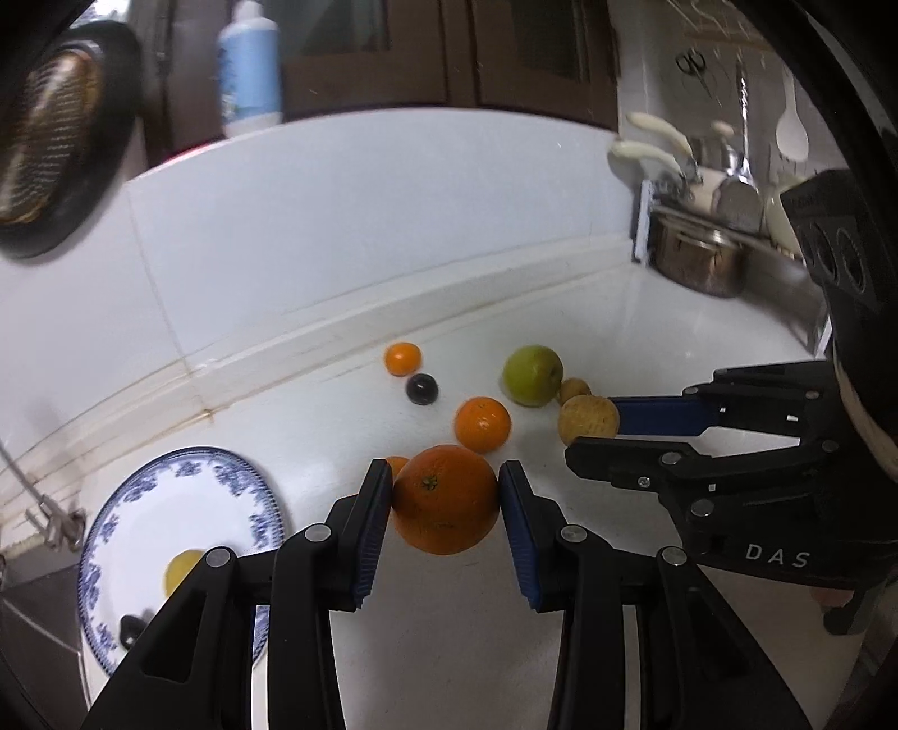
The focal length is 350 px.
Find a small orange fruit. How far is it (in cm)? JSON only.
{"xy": [481, 419], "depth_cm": 22.9}
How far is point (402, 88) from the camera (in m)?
0.294
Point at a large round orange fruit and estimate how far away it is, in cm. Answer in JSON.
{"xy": [447, 490], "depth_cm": 11.1}
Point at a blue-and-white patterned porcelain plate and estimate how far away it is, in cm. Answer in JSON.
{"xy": [201, 497], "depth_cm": 20.7}
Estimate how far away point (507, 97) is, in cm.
35.7
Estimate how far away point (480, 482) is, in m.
0.115
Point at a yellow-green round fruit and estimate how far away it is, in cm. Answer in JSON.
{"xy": [534, 371], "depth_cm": 25.2}
